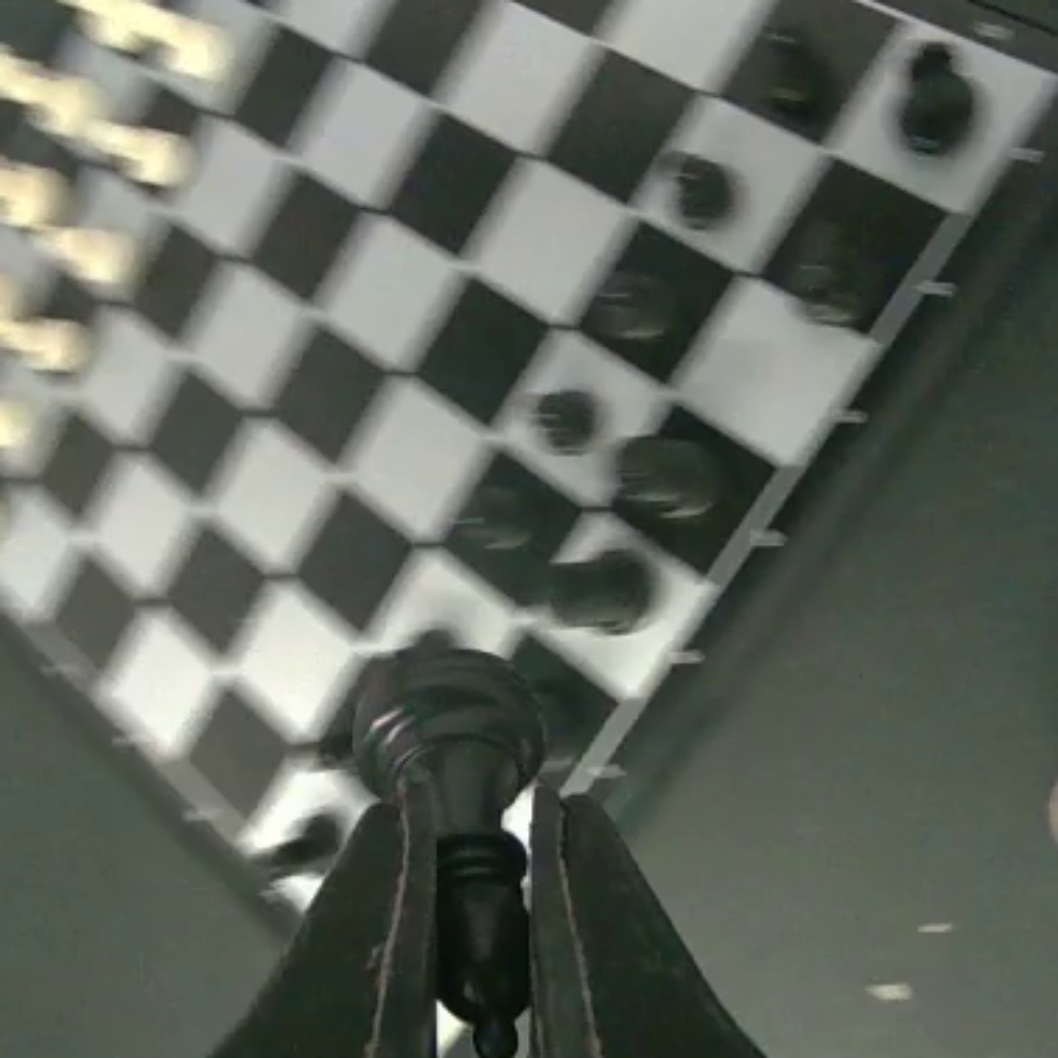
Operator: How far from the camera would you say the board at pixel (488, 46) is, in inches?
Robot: 11.0 inches.
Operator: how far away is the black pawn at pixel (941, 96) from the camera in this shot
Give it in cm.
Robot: 21.6 centimetres.
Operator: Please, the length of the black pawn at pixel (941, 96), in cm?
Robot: 2.2 centimetres.
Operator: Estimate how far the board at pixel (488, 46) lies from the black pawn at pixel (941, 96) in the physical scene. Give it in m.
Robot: 0.113 metres.
